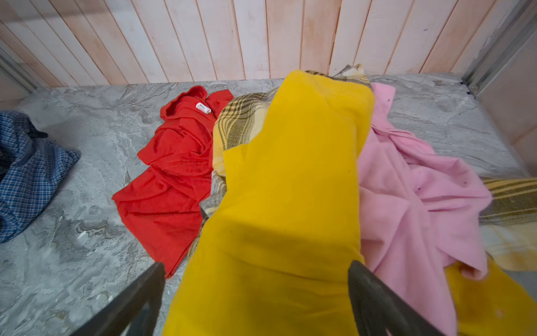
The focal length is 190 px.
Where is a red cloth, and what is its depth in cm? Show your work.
Position in the image: (157, 203)
Opposite edges: (140, 242), (224, 90)
Span in the image = sqrt((224 - 140)^2 + (242 - 90)^2) = 174 px
Actual span ≈ 28.4 cm
Depth = focal length * actual span / span in the image = 190 * 28.4 / 174 = 31.0 cm
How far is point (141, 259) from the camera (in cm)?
25.5
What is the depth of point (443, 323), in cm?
12.1
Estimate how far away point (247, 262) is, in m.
0.129
